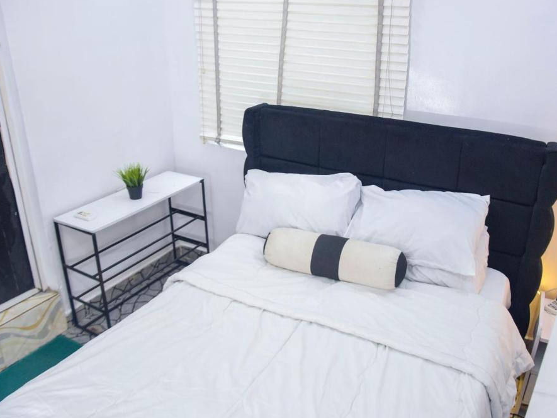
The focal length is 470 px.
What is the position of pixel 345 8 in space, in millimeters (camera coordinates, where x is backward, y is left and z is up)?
(-2568, -366, 1088)

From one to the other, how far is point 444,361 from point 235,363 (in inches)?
30.5

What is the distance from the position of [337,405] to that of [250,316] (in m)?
0.58

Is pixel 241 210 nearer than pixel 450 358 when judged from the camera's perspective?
No

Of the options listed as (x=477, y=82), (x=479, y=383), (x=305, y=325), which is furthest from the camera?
(x=477, y=82)

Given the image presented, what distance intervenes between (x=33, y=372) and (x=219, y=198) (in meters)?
1.56

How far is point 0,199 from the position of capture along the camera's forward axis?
8.25 ft

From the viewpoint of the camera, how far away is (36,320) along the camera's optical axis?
8.84 feet

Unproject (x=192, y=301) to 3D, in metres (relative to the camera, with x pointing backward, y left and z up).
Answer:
(-2.17, 0.39, -0.42)

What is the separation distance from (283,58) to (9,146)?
156 centimetres

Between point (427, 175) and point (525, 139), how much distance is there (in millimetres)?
480

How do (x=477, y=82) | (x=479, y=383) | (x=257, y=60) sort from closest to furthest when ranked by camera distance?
1. (x=479, y=383)
2. (x=477, y=82)
3. (x=257, y=60)

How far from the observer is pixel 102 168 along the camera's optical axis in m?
2.95

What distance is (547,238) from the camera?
7.36ft

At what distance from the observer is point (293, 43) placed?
278 centimetres

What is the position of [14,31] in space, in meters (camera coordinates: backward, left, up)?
(-2.33, 1.27, 0.85)

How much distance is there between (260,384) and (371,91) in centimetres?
170

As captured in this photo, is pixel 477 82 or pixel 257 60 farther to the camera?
pixel 257 60

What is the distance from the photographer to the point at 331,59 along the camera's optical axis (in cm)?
270

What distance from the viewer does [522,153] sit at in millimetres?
2175

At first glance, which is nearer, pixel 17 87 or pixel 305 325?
pixel 305 325

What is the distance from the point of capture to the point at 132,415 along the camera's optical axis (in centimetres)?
159

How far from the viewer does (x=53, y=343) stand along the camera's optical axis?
9.09 feet
